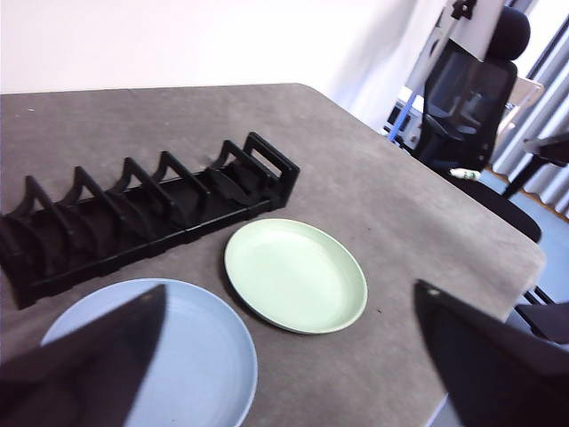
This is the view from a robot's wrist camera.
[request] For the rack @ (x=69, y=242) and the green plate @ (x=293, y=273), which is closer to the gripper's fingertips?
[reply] The rack
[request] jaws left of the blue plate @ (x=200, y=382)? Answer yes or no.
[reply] No
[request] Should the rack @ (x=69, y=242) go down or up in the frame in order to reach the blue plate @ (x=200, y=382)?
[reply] Down
